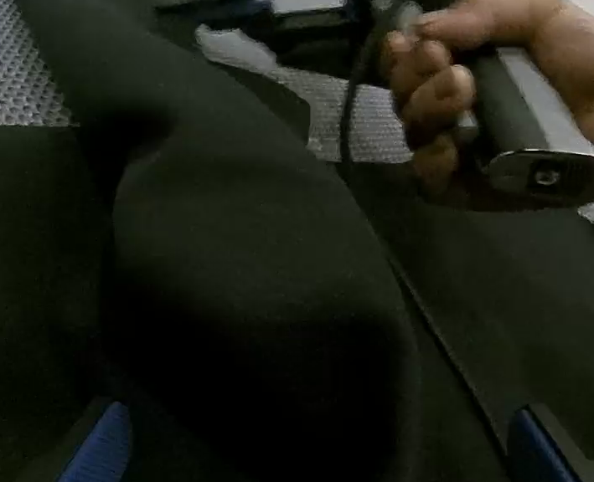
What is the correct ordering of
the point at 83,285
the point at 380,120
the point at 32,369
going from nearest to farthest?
1. the point at 32,369
2. the point at 83,285
3. the point at 380,120

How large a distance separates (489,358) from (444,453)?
58mm

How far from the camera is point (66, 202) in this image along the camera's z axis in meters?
0.15

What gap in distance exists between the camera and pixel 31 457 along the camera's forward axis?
0.317 ft

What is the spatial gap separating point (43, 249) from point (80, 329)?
2.9cm

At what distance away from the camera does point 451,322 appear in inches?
7.74

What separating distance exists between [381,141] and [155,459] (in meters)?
0.23

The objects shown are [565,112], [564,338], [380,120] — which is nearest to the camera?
[565,112]

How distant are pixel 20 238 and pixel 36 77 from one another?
3.91 inches

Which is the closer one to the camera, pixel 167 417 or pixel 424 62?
pixel 167 417

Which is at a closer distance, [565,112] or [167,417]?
[167,417]

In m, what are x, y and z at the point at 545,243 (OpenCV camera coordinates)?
(0.152, 0.000, 0.290)

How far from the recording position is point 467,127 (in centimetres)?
17.4

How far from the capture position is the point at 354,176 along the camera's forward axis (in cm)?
24.6

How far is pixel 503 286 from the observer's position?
9.17 inches

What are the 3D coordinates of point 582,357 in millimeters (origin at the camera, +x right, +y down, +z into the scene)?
(141, 57, 222)

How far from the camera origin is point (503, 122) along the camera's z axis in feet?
0.54

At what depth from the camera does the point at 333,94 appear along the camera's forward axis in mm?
310

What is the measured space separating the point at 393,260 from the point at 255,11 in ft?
0.52

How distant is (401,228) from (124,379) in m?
0.15

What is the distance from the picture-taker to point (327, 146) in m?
0.26

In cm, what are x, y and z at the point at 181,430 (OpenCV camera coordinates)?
(-2.8, 4.6, 11.8)

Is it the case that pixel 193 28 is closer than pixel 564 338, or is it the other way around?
pixel 564 338
